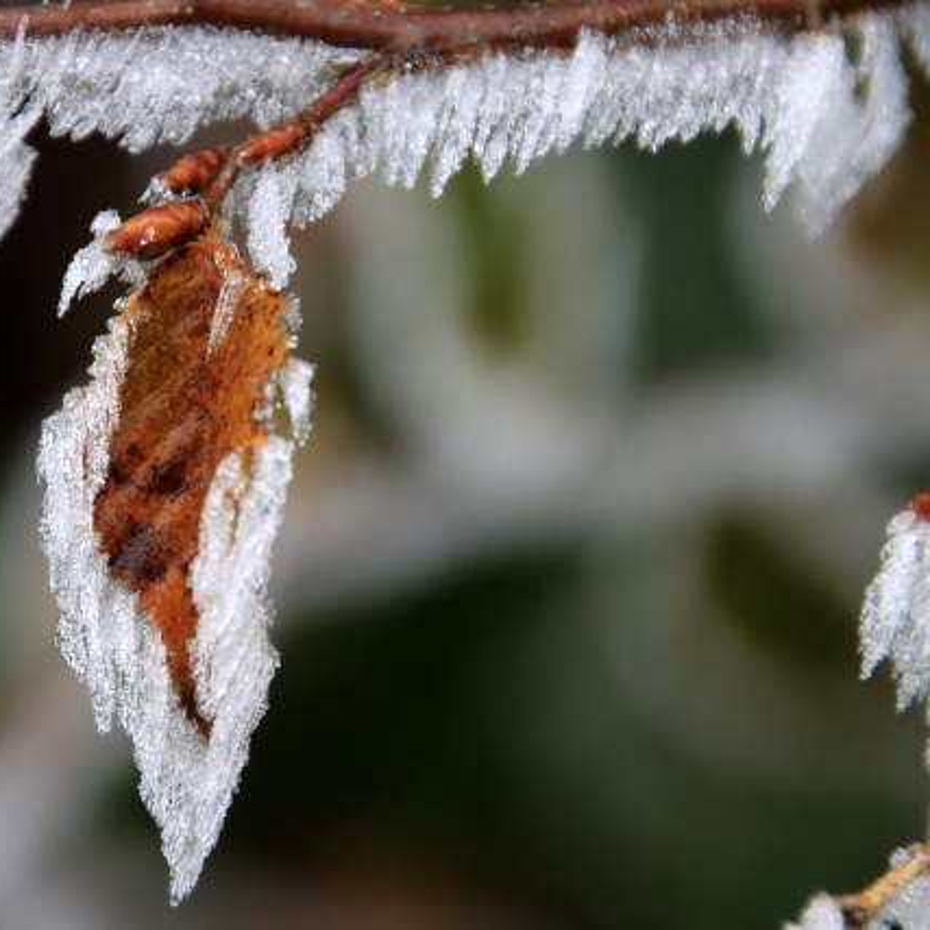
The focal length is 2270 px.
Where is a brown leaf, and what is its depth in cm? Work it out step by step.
Position in the image: (186, 430)
Edge pixels: (186, 713), (216, 247)
Span in the image = sqrt((216 - 186)**2 + (713 - 247)**2) = 467 px
True span ~ 3.0 cm
Distance from the camera = focal length * true span / span in the image = 2270 * 3.0 / 467 = 14.6 cm
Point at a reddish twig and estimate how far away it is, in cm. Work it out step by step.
Position in the image: (227, 170)
Edge pixels: (112, 251), (388, 55)
Span in the image = sqrt((388 - 112)**2 + (251 - 55)**2) = 339 px
True span ~ 2.3 cm
Distance from the camera = focal length * true span / span in the image = 2270 * 2.3 / 339 = 15.4 cm
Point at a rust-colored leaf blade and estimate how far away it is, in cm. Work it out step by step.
Position in the image: (177, 530)
Edge pixels: (177, 896), (197, 242)
Span in the image = sqrt((197 - 177)**2 + (896 - 242)**2) = 654 px
True span ~ 4.2 cm
Distance from the camera = focal length * true span / span in the image = 2270 * 4.2 / 654 = 14.6 cm
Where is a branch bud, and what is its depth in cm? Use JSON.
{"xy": [157, 229], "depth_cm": 14.6}
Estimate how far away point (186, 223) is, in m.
0.147
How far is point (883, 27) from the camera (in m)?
0.179
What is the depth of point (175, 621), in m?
0.146
